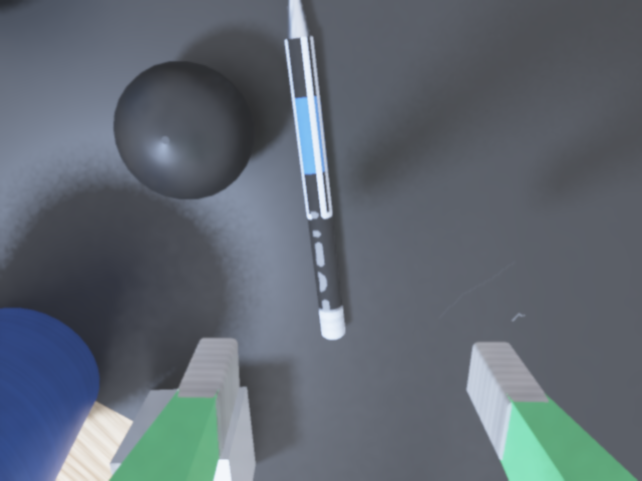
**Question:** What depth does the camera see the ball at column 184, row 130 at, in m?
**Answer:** 0.131 m

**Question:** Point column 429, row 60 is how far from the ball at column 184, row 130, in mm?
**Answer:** 88 mm

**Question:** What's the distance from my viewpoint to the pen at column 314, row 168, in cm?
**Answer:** 16.7 cm

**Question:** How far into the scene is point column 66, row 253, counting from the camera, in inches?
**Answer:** 7.4 in

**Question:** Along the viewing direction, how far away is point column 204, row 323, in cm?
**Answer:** 19.7 cm

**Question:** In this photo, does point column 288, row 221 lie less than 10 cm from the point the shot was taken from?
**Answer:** no

